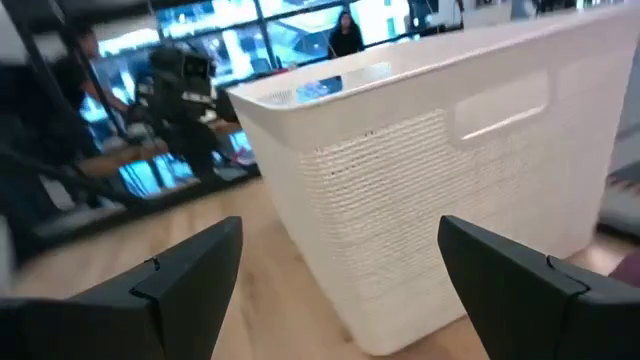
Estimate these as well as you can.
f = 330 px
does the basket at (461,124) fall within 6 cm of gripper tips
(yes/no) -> no
